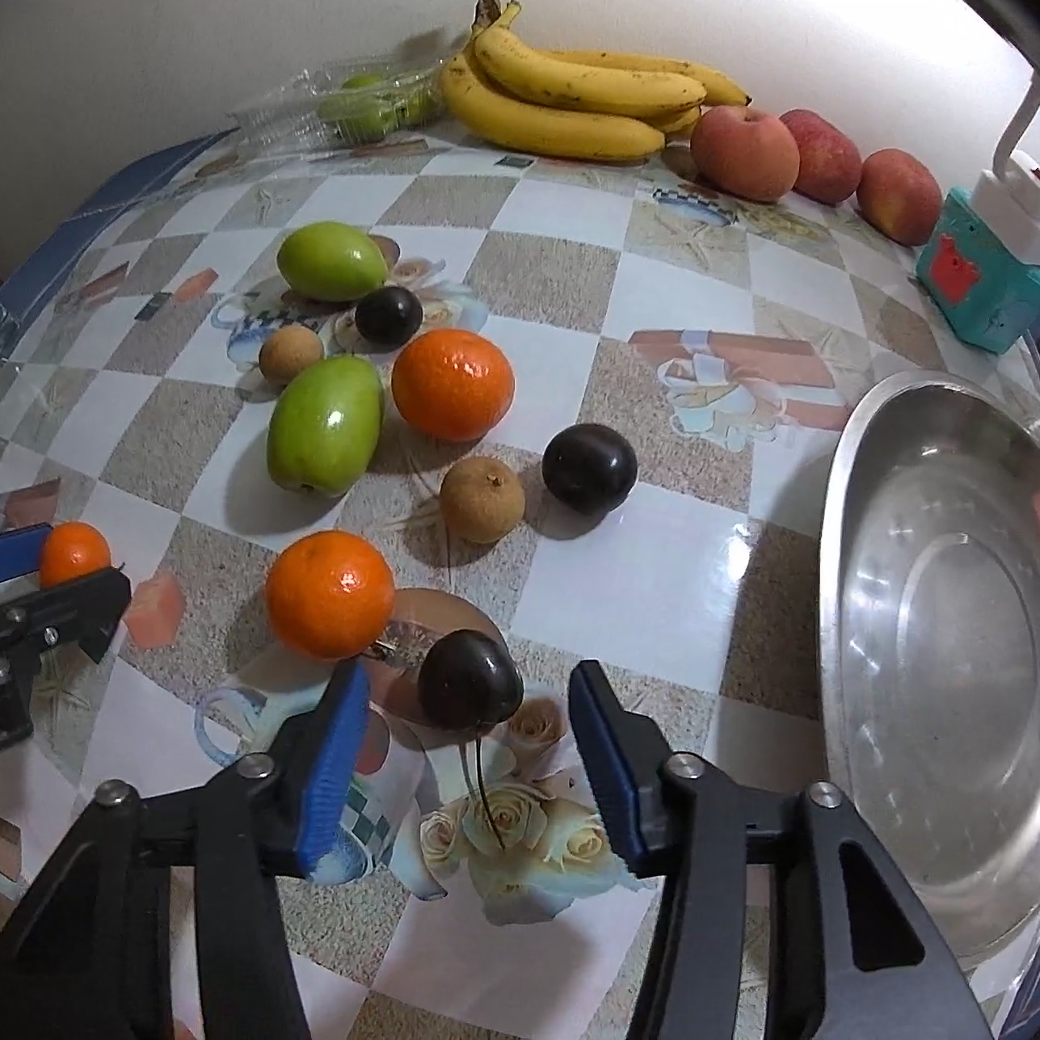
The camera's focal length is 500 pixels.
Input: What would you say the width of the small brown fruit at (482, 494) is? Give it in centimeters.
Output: I'd say 2.4 cm.
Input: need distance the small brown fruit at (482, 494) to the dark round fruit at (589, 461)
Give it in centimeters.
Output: Roughly 3.3 cm.
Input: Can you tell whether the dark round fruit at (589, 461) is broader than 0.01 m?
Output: Yes
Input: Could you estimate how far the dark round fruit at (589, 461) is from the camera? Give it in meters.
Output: 0.138 m, roughly.
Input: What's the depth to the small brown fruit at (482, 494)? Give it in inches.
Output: The camera is 5.4 in from the small brown fruit at (482, 494).
